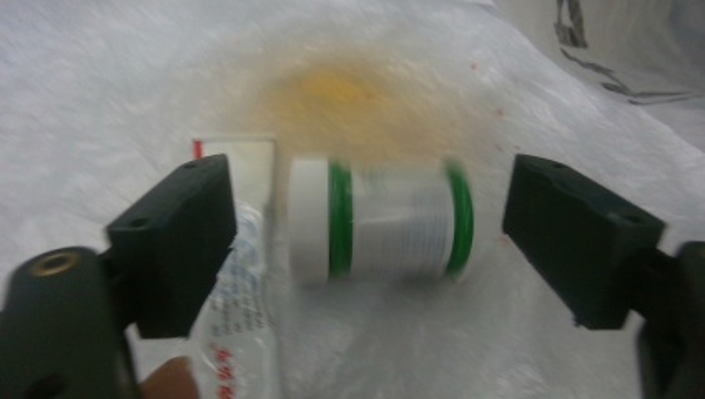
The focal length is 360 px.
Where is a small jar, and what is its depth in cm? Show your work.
Position in the image: (379, 220)
Edges: (290, 221), (473, 221)
Size in the image = 473 - 290 = 183 px
Actual size ≈ 6.0 cm
Depth = focal length × actual size / size in the image = 360 × 6.0 / 183 = 11.8 cm
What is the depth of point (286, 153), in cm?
15.9
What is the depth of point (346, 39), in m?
0.207
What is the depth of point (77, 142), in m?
0.146
